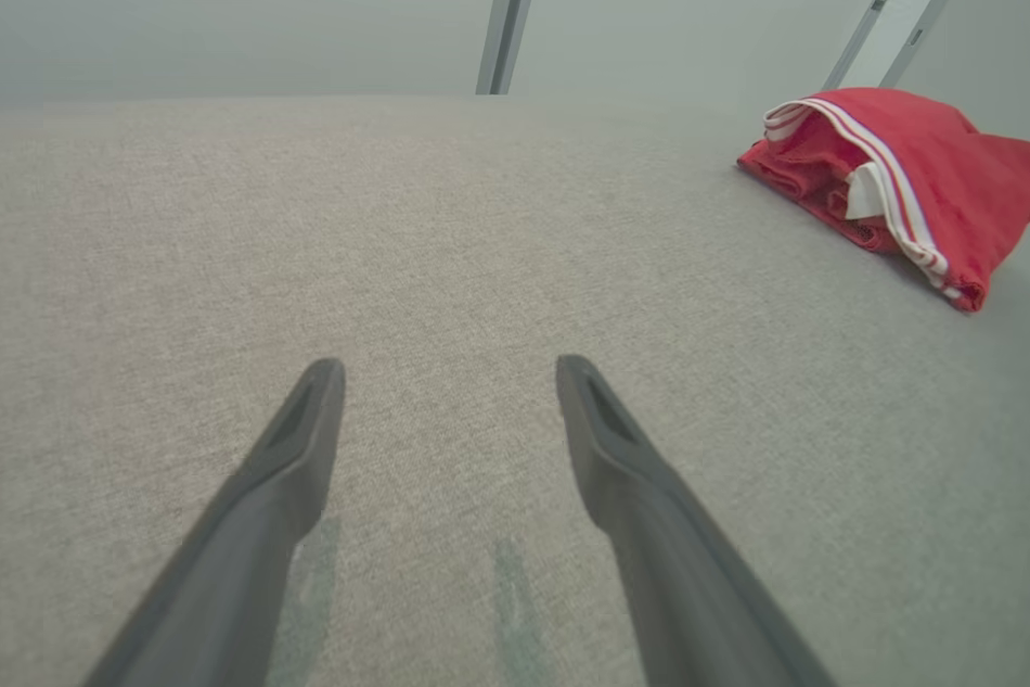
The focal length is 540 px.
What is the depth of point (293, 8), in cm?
58.8
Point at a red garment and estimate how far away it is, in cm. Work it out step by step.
Pixel: (905, 181)
Endpoints: (804, 97), (1022, 234)
Apparent size = √((1022 − 804)² + (234 − 97)²) = 257 px
Physical size ≈ 15.4 cm
Distance from the camera = focal length × physical size ÷ apparent size = 540 × 15.4 ÷ 257 = 32.4 cm
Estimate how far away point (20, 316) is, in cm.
16.1
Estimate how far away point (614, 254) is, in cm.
25.5
